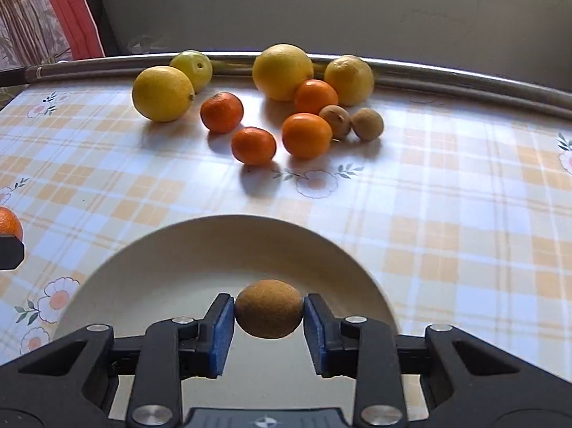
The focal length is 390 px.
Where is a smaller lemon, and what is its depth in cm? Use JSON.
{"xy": [194, 63], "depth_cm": 38.6}
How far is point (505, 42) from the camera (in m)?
1.084
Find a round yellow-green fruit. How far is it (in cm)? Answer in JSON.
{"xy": [348, 75], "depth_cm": 32.7}
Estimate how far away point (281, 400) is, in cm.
18.3
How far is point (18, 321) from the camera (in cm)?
23.9
